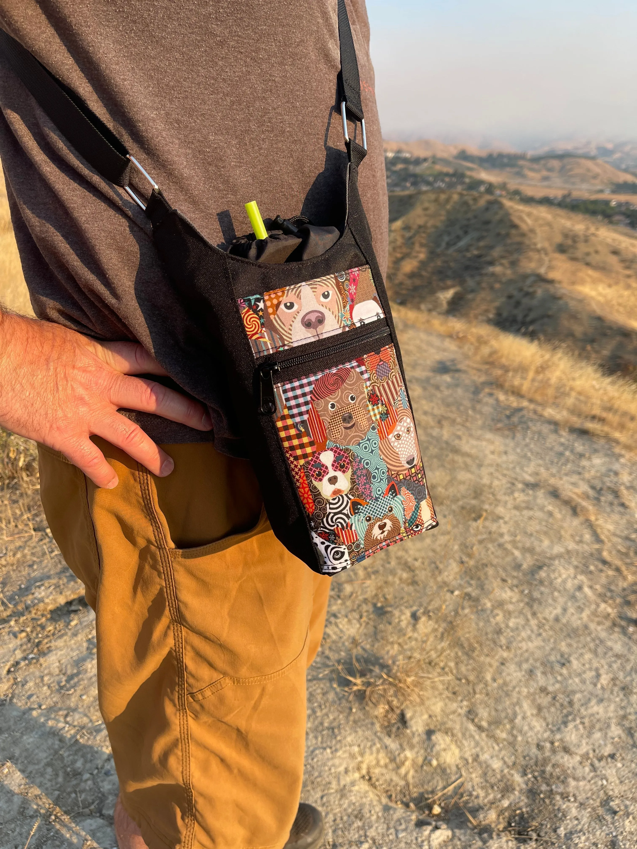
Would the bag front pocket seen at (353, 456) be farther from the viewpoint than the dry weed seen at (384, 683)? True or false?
false
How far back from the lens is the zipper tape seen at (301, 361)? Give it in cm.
50.5 cm
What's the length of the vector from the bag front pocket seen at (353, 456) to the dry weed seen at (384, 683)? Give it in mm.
796 mm
